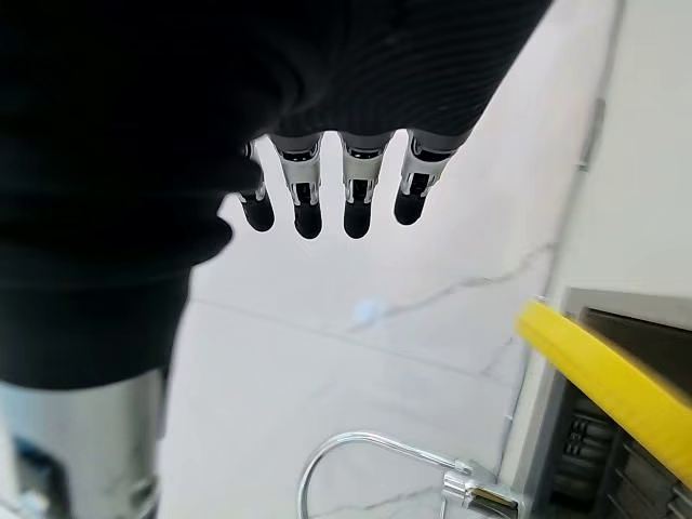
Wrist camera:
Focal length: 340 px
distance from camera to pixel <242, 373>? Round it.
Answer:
About 71 centimeters
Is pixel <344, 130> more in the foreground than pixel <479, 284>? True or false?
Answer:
True
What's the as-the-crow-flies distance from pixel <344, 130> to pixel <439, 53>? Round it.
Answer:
About 3 centimeters
